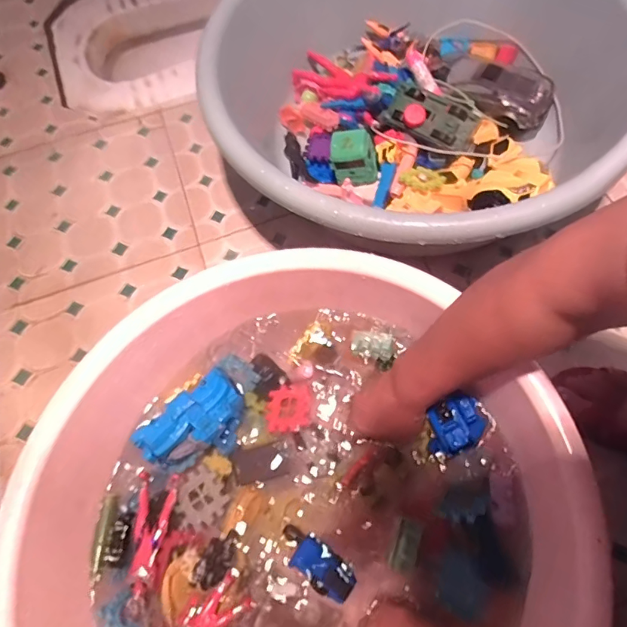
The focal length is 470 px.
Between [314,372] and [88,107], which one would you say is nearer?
[314,372]

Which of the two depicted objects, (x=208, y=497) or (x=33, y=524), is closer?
(x=33, y=524)

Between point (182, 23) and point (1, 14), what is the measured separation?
0.349 meters

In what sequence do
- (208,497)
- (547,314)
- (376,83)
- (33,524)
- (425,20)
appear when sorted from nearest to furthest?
(547,314), (33,524), (208,497), (376,83), (425,20)

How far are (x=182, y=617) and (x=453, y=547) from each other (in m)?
0.267

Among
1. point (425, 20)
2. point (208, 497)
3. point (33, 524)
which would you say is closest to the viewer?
point (33, 524)

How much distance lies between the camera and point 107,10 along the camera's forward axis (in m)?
0.977

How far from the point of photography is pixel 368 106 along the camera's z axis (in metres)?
0.736

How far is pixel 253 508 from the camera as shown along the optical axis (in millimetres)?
529

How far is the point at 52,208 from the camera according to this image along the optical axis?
0.777 m

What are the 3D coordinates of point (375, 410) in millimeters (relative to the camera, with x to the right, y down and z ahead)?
(63, 96, 470)

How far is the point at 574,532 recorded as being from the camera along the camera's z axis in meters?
0.371

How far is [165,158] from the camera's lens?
2.590 feet

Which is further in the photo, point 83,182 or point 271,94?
point 271,94

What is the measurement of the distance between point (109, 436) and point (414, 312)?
1.111ft

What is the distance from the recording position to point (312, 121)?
737 millimetres

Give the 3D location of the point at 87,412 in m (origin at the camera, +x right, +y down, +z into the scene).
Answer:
(-0.217, 0.094, 0.483)

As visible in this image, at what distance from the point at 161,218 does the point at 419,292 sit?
453mm

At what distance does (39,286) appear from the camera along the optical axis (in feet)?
2.360

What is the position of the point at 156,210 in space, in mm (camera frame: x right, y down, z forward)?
(-243, -163, 745)

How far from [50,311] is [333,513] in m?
0.485

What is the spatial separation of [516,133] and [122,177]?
0.645 m

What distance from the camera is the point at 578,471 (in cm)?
38.1
